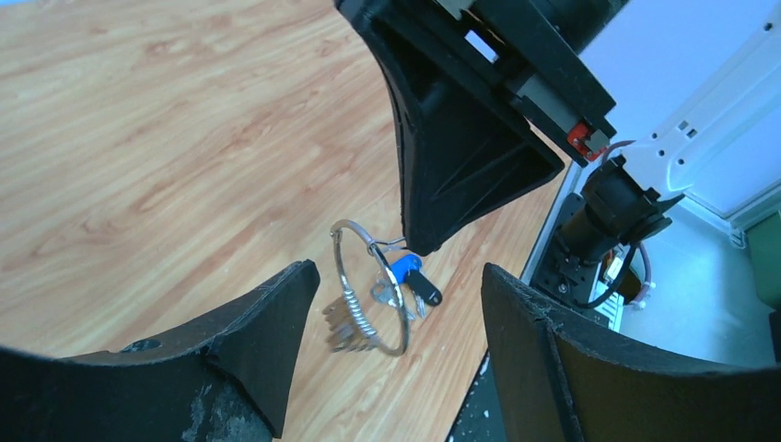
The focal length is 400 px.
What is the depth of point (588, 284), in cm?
49.2
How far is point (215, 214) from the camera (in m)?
0.406
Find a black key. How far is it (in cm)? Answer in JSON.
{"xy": [418, 284], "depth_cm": 42.3}
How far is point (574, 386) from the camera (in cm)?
7.3
